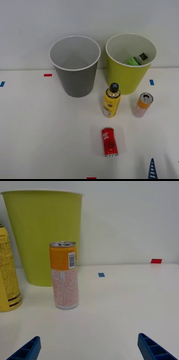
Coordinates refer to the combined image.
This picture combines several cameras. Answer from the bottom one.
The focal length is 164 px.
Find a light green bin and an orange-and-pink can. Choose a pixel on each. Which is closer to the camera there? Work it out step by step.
Light green bin: at (45, 230), depth ≈ 37.6 cm
Orange-and-pink can: at (65, 275), depth ≈ 30.8 cm
Comparison: 30.8 < 37.6
Closer: orange-and-pink can
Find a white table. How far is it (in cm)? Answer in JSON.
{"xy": [128, 325], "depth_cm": 30.2}
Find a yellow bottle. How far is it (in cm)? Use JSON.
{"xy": [3, 269], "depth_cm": 30.1}
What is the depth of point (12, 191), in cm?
33.6
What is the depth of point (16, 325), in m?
0.299
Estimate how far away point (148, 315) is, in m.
0.330
